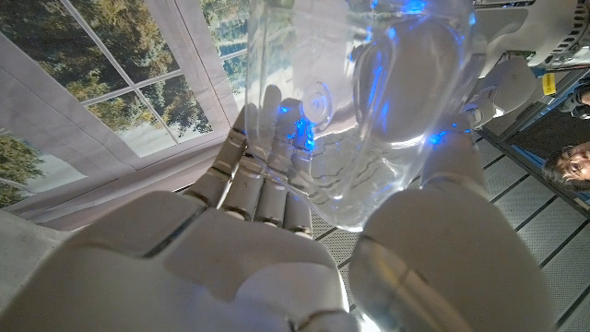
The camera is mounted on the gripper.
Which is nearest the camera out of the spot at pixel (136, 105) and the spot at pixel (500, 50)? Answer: the spot at pixel (500, 50)
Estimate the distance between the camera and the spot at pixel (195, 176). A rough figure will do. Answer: 778 mm
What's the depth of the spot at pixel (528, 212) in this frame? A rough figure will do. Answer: 1307 mm
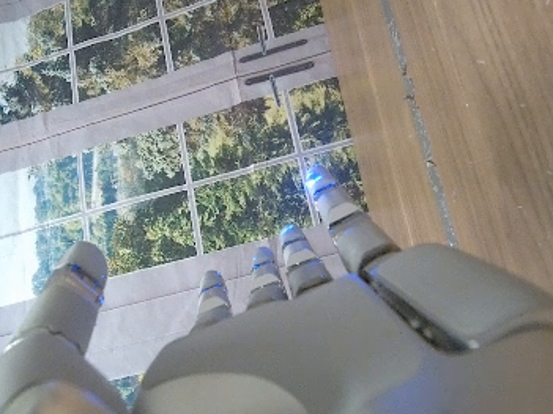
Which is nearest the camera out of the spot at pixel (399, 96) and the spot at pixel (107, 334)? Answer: the spot at pixel (399, 96)
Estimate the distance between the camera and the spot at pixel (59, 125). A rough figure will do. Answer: 647 mm
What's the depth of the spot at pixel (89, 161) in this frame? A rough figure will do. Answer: 623 mm
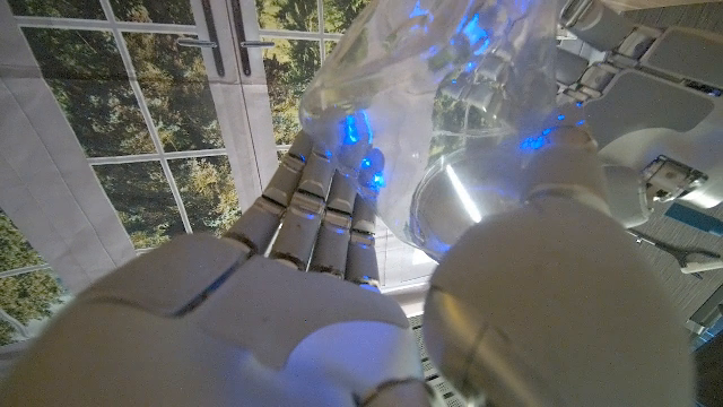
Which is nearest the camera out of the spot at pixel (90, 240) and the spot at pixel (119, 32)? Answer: the spot at pixel (119, 32)
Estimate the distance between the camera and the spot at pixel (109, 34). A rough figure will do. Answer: 399 mm
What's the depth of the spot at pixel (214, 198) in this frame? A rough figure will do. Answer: 561 mm
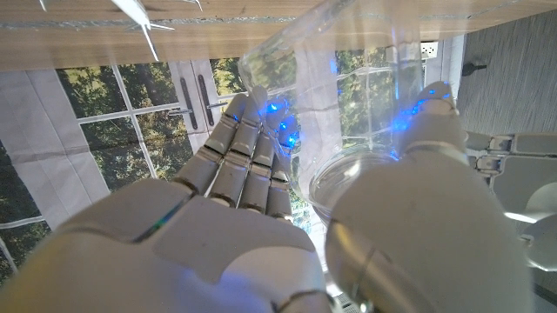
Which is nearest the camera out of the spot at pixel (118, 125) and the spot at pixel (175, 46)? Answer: the spot at pixel (175, 46)
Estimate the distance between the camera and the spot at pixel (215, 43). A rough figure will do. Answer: 386 mm
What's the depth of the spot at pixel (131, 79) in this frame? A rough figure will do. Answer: 476 mm
